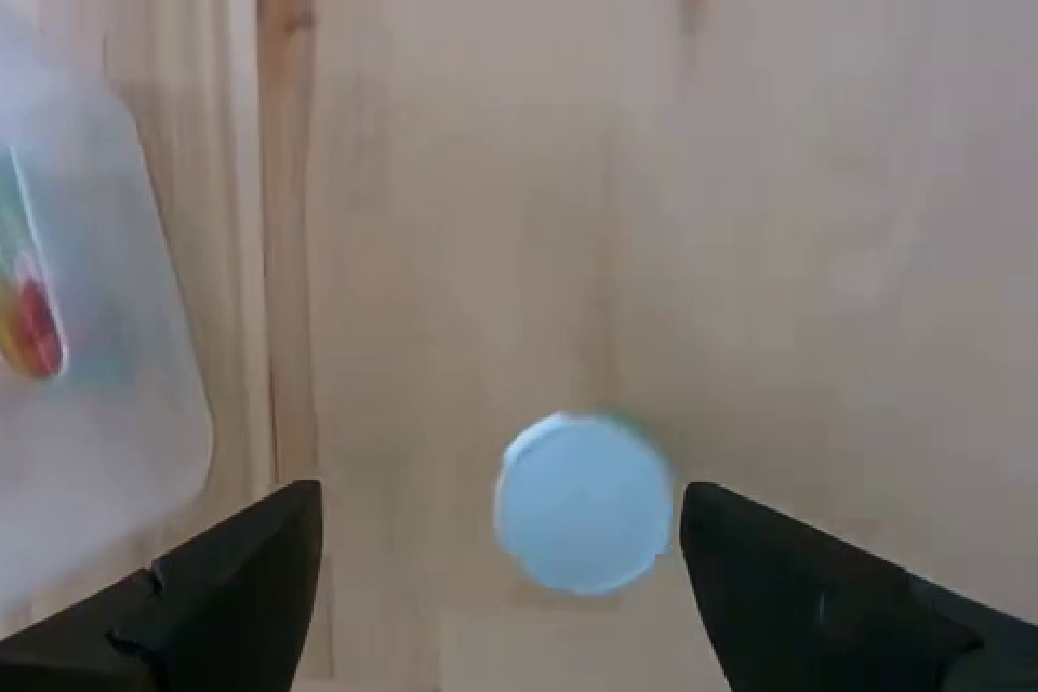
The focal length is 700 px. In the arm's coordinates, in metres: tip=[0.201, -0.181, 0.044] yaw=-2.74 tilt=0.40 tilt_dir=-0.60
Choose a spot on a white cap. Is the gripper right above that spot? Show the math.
White cap: pixel (584, 487)
Where the gripper would land: (517, 517)
Offset right in the image ≈ 0.010 m
Offset up in the image ≈ 0.006 m
Image right, in the arm's axes = (cos(yaw), sin(yaw)) = (cos(-2.74), sin(-2.74)) = (-0.920, -0.391)
Image up, in the arm's axes = (-sin(yaw), cos(yaw)) = (0.391, -0.920)
Move = offset right · image right + offset up · image up = 0.010 · (-0.920, -0.391) + 0.006 · (0.391, -0.920) = (-0.007, -0.009) m
Goal = tip + move = (0.201, -0.181) + (-0.007, -0.009) = (0.194, -0.190) m
Length of the move = √((-0.007)² + (-0.009)²) = 0.011 m
Lined up (within 0.02 m)? 0.011 < 0.02, so yes
